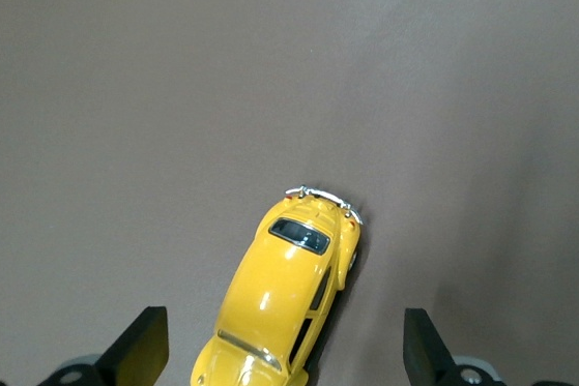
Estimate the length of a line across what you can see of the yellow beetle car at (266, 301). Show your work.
Physical span ≈ 4.1 cm
Edges: (231, 285), (321, 326)
Apparent span = √((321 - 231)² + (326 - 285)²) = 99 px
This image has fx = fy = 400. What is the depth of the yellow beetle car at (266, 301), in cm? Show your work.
Depth = focal length × physical span / apparent span = 400 × 4.1 / 99 = 16.6 cm
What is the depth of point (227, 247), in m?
0.204
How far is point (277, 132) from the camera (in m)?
0.216
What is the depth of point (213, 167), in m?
0.218
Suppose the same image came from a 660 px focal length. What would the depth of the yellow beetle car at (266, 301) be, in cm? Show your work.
Depth = focal length × physical span / apparent span = 660 × 4.1 / 99 = 27.3 cm
